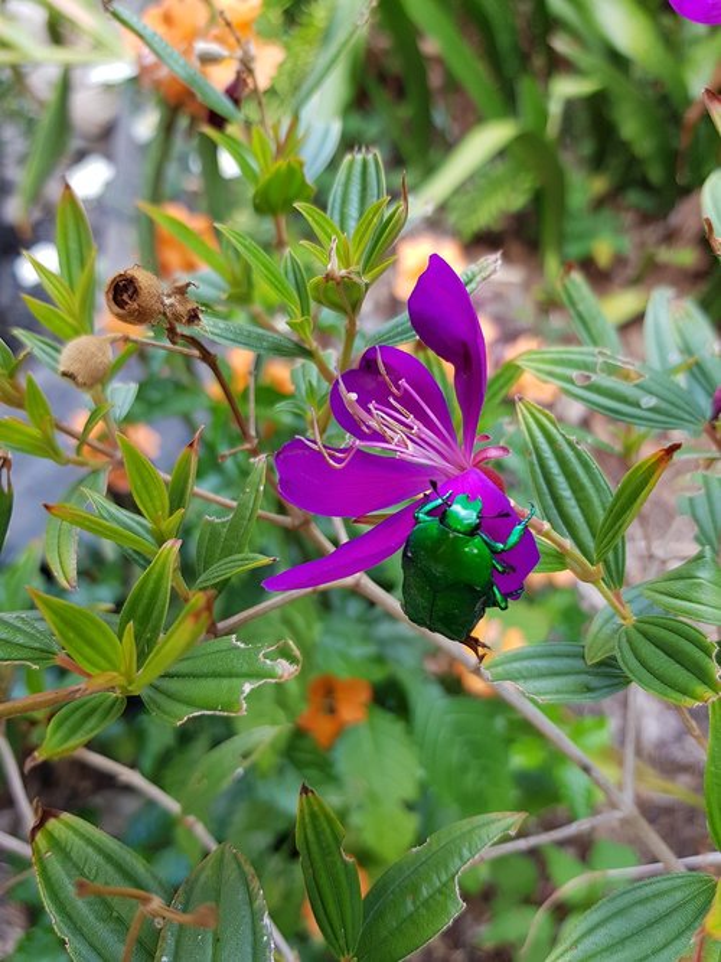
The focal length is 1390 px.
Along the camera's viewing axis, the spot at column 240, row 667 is 22 centimetres out.
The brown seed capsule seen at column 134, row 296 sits 23 centimetres from the camera.
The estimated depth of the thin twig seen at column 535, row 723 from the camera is 28 centimetres.
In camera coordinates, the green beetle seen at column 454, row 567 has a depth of 22 centimetres.
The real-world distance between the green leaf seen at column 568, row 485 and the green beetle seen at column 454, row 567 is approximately 4 centimetres.
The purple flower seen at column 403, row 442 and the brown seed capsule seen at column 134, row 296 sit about 5 centimetres from each other.
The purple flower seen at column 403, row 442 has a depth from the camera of 24 centimetres.
